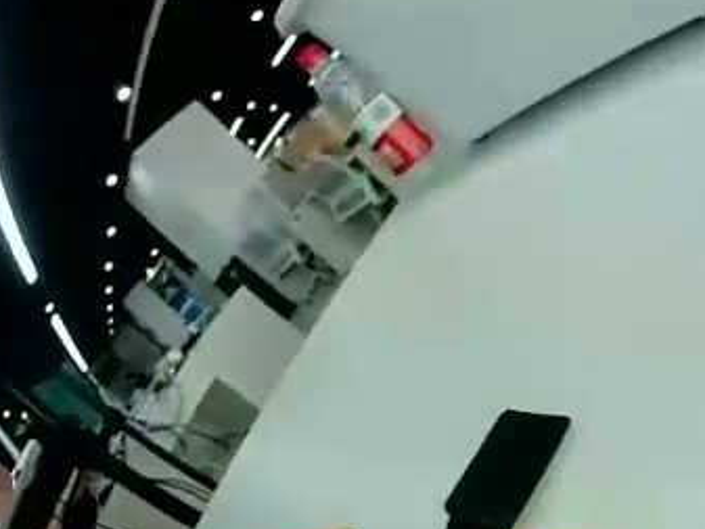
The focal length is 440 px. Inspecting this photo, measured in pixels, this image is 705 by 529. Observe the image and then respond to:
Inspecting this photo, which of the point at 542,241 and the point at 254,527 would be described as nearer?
the point at 542,241

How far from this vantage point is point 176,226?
431.6cm

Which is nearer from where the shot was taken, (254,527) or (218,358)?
(254,527)

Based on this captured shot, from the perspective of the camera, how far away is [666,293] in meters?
0.12

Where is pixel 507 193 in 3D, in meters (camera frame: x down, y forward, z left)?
(-0.054, 0.307, -0.111)

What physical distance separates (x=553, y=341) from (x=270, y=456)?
234mm

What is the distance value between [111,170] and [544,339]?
489.3 cm

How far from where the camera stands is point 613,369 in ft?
0.40

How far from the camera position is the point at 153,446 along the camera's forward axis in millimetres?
1216

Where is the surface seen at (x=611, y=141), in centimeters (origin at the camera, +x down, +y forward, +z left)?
(-8.3, 23.5, -15.7)

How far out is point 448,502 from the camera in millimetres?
124

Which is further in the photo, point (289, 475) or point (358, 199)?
point (358, 199)

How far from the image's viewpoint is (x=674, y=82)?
22.3 centimetres

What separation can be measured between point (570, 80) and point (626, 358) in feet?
1.10

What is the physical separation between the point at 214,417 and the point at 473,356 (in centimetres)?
158.9

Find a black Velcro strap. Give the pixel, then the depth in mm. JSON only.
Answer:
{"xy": [478, 500], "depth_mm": 117}

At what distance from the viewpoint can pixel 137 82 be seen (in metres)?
3.39

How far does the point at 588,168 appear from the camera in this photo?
9.21 inches
